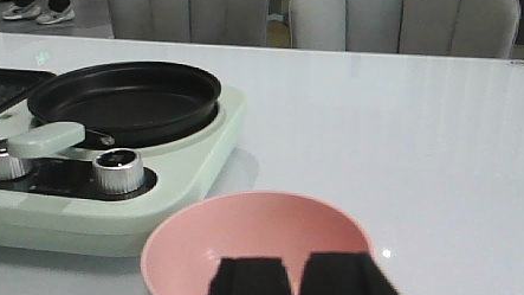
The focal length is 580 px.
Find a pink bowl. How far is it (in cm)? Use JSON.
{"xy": [286, 226], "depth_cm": 39.0}
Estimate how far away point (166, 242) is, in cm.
35.4
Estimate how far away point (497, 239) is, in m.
0.448
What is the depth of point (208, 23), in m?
1.790
